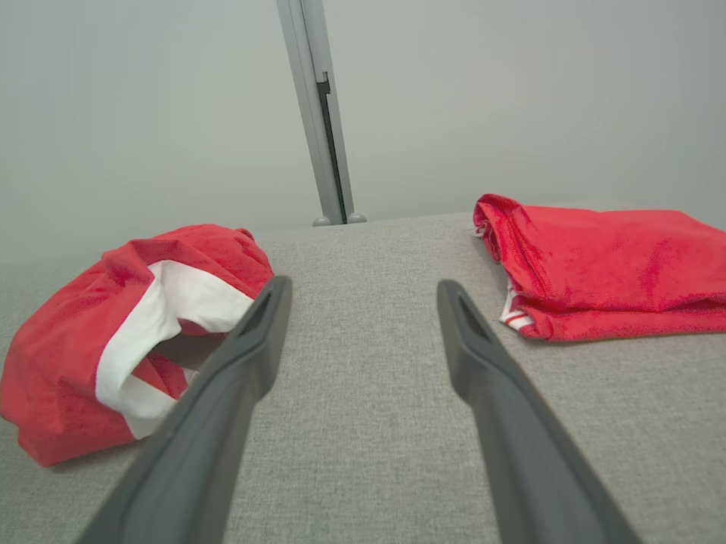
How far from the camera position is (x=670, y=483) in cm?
16.5

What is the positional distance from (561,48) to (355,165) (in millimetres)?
372

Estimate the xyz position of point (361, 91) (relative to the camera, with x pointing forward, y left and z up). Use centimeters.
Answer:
(60.1, 0.3, 29.9)

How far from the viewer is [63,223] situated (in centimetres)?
79.0

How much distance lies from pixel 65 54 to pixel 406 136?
0.591 metres

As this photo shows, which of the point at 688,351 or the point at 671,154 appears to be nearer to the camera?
the point at 688,351

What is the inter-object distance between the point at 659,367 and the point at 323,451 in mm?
204

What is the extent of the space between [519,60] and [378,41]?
0.221 meters

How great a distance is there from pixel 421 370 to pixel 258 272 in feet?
0.461

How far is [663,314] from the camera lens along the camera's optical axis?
24.0 cm

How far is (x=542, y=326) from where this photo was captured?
0.231 m

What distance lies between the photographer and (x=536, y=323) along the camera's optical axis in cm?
23.3

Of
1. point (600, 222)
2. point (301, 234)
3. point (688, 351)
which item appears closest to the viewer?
point (688, 351)

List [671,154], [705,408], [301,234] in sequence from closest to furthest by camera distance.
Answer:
[705,408]
[301,234]
[671,154]

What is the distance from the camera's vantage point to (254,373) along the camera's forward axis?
0.080m

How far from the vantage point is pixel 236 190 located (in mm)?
714

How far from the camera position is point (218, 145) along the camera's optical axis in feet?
2.187

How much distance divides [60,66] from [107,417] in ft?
2.321

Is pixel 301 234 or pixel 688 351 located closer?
pixel 688 351

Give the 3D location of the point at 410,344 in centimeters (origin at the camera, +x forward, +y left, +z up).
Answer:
(25.2, -3.2, -5.0)

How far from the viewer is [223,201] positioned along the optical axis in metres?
0.730

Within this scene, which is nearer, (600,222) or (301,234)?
(600,222)

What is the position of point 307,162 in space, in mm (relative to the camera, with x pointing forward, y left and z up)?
(674, 102, 203)
